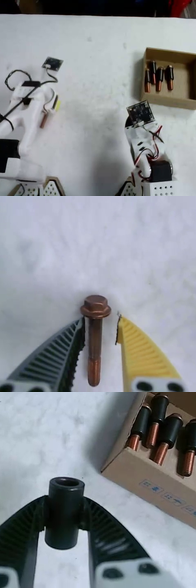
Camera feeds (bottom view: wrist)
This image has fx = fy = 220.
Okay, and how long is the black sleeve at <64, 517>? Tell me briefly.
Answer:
Along its longest axis, the black sleeve at <64, 517> measures 4 cm.
